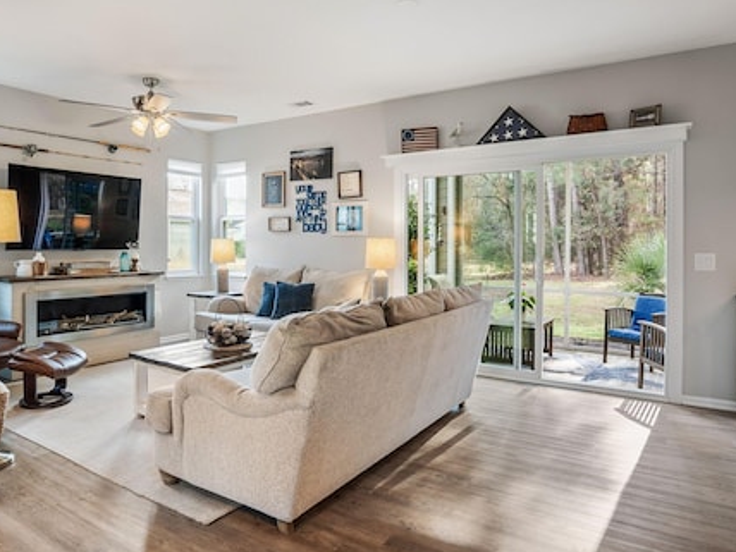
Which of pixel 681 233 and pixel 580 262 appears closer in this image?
pixel 681 233

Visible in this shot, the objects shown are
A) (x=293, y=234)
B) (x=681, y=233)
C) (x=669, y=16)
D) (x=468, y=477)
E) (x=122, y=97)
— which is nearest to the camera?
(x=468, y=477)

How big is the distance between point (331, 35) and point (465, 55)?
1169 mm

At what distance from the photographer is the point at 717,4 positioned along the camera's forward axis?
3441 mm

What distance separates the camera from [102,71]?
4.53 m

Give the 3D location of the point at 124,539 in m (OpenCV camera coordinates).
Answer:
(-1.05, 1.12, 2.27)

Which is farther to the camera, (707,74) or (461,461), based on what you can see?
(707,74)

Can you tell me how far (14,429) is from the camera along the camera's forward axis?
11.4 feet

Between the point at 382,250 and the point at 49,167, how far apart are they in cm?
358

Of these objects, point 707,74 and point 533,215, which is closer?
point 707,74

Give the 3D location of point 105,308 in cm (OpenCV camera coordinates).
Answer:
(-291, 36, 572)

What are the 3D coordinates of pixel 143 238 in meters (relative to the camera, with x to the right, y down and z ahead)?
(-2.75, -0.47, 6.29)

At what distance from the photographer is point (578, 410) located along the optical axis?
14.0 ft

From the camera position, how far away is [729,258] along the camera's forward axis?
4239 mm

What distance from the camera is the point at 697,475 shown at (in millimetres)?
3120

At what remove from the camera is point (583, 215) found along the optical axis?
7192 millimetres

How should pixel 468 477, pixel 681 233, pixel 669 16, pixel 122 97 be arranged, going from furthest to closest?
pixel 122 97
pixel 681 233
pixel 669 16
pixel 468 477

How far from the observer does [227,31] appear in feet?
12.2

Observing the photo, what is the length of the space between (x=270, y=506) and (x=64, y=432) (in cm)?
190

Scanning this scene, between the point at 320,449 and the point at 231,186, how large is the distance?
5.42 metres

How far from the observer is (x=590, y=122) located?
4.56 m

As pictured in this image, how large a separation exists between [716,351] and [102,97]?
20.1 feet

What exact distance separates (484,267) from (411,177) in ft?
3.92
